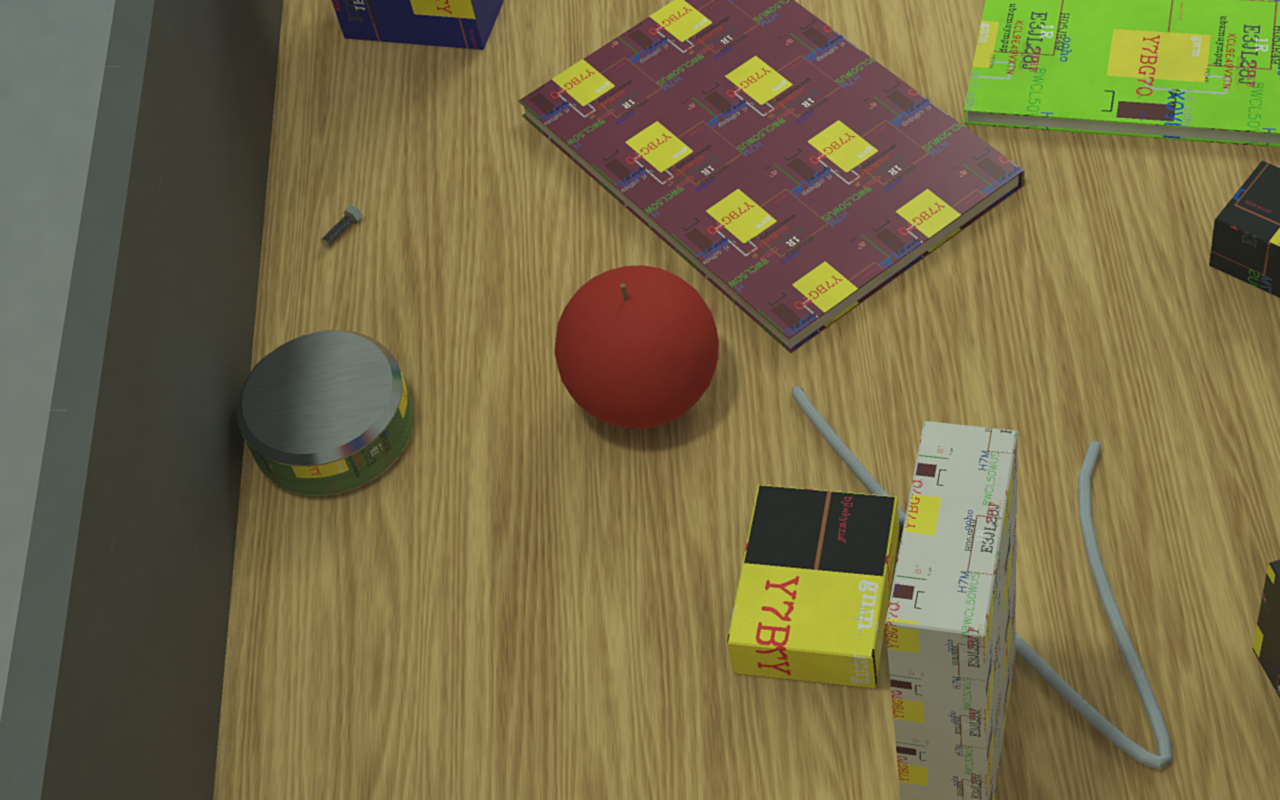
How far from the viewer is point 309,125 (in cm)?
121.2

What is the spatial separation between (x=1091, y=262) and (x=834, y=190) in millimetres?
140

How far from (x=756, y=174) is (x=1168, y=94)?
0.224 m

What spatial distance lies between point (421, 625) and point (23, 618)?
0.235m

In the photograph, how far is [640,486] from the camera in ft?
3.372

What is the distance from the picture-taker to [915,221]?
1088 mm

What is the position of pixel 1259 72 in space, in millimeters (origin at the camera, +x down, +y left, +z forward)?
(-175, -332, 1120)

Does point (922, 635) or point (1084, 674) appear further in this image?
point (1084, 674)

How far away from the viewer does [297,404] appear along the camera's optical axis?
1.043 meters

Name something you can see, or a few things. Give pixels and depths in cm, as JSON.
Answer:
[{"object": "can", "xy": [325, 412], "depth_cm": 103.8}, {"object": "bolt", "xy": [342, 225], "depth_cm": 115.2}]

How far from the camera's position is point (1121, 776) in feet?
2.959

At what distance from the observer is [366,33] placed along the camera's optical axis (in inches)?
48.93

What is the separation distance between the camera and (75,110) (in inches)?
91.17

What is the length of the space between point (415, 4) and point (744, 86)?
0.202 meters

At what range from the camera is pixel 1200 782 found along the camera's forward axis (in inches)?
35.25

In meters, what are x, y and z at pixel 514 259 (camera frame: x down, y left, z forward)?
(-0.076, 0.068, 1.128)

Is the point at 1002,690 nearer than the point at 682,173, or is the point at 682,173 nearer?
the point at 1002,690

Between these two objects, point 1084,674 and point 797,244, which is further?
point 797,244
